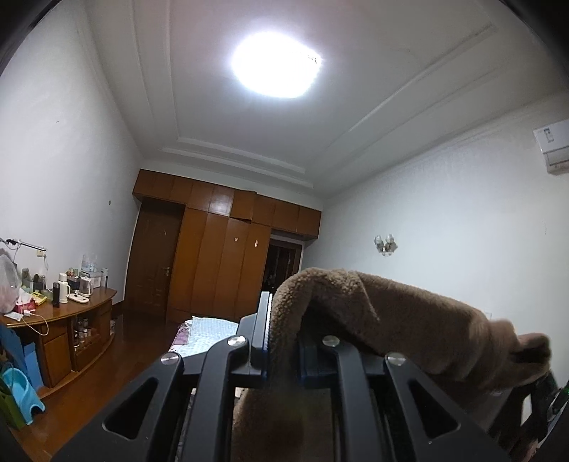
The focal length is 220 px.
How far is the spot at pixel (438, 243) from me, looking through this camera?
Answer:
Its depth is about 170 centimetres.
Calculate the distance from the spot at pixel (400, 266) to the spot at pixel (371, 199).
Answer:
approx 114 centimetres
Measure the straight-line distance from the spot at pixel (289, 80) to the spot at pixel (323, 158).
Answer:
Around 142 centimetres.
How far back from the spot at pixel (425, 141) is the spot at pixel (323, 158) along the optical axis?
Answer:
I'd say 100 centimetres.
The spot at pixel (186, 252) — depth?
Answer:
It's 332 centimetres away.
